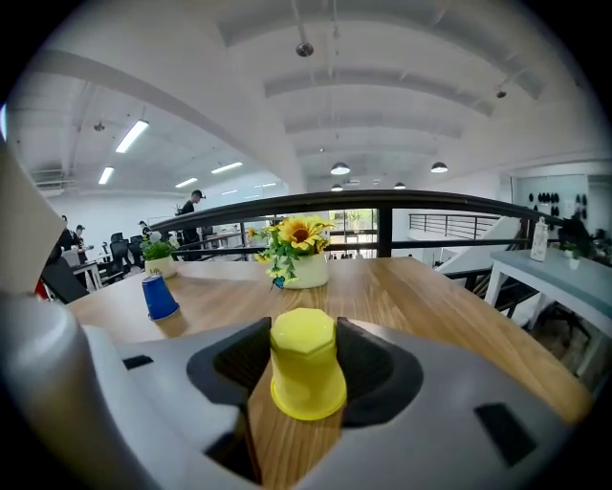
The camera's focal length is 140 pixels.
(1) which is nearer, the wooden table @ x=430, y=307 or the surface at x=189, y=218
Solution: The wooden table @ x=430, y=307.
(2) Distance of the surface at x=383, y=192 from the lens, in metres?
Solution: About 0.526 m.
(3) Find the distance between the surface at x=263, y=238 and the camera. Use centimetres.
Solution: About 36.2 cm.
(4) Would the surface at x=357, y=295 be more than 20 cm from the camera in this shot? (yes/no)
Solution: Yes.
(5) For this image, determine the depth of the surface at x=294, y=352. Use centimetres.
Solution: About 8.1 cm.
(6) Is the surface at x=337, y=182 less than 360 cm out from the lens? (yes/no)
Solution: No.
